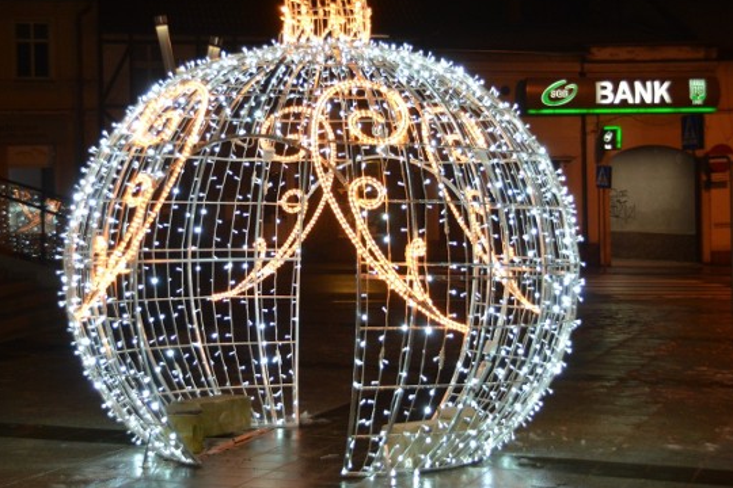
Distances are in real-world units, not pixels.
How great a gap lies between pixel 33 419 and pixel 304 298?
1111 cm

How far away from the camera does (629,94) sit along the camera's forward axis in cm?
3017

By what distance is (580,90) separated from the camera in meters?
29.9

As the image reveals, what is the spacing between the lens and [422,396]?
11595mm

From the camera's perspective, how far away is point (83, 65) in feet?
93.3

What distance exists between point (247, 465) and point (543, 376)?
2.00 metres

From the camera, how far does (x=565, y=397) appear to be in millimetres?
11231

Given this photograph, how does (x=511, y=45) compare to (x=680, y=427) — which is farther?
(x=511, y=45)

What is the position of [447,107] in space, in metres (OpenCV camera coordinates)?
(0.52, -0.88, 8.27)

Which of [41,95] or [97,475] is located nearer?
[97,475]

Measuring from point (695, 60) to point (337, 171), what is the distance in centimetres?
2390

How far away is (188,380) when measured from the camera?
1235 centimetres

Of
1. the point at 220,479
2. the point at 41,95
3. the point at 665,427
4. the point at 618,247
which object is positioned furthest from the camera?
the point at 618,247

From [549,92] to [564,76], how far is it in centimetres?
99

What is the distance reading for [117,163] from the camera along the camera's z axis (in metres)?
8.20

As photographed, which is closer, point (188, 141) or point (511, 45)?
point (188, 141)

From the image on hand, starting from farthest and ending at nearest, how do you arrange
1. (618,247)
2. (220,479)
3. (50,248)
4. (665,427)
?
(618,247) → (50,248) → (665,427) → (220,479)

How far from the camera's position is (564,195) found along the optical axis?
28.2 ft

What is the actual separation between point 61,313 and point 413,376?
241 inches

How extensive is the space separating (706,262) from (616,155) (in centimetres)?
368

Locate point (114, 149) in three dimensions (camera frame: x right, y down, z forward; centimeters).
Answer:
(-161, -60, 822)

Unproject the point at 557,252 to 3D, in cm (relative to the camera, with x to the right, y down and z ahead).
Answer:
(126, 6, 855)

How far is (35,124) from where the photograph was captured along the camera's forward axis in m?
28.2
